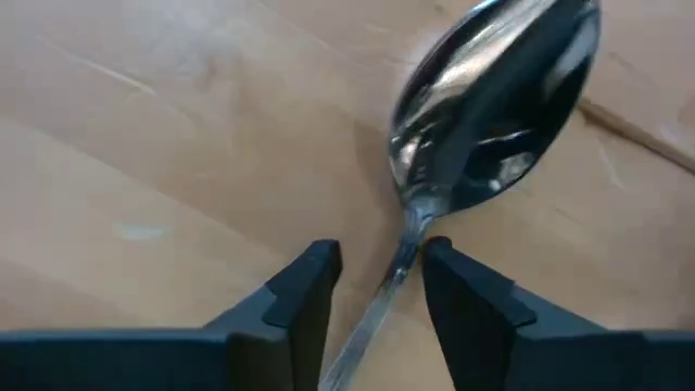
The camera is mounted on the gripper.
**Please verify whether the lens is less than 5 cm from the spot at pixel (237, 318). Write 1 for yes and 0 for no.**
0

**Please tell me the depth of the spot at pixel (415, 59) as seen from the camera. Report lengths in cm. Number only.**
8.8

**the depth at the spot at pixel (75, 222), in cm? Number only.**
10.2

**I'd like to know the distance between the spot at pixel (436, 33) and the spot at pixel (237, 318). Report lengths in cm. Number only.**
7.8

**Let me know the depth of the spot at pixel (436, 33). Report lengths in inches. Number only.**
3.4

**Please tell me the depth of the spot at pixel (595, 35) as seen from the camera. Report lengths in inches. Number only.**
3.0

